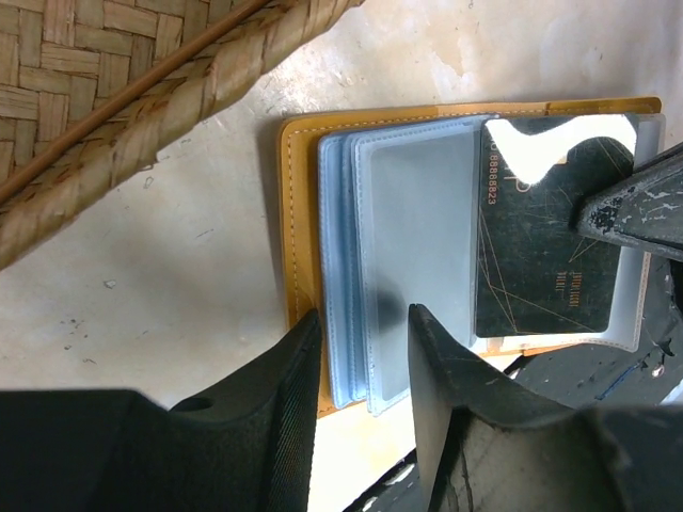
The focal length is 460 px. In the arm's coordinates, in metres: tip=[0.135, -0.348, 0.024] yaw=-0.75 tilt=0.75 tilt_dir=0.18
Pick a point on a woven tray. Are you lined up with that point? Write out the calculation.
Woven tray: pixel (18, 63)
Going straight down, the gripper lands at: (366, 315)
Gap right in the image ~ -0.081 m
Gap up in the image ~ 0.072 m
Image right, in the arm's axes = (cos(yaw), sin(yaw)) = (cos(-0.75), sin(-0.75)) = (0.732, -0.682)
Image up, in the arm's axes = (-sin(yaw), cos(yaw)) = (0.682, 0.732)
Move = gap right * image right + gap up * image up = -0.081 * (0.732, -0.682) + 0.072 * (0.682, 0.732) = (-0.010, 0.108) m
New position = tip + move = (0.135, -0.348) + (-0.010, 0.108) = (0.125, -0.240) m
Length of the move = sqrt((-0.010)**2 + 0.108**2) = 0.108 m
Lined up (within 0.02 m)? 0.108 >= 0.02, so no
